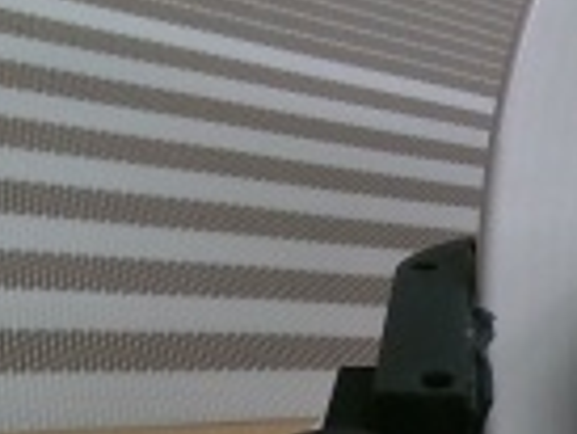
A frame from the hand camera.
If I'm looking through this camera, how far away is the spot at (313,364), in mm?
241 millimetres
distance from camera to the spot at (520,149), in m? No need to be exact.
0.09 metres
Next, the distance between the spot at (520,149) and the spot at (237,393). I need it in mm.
145 millimetres
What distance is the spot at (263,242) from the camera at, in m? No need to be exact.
0.26 metres
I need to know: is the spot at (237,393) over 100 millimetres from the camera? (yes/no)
yes
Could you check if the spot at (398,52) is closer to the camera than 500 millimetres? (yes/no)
yes
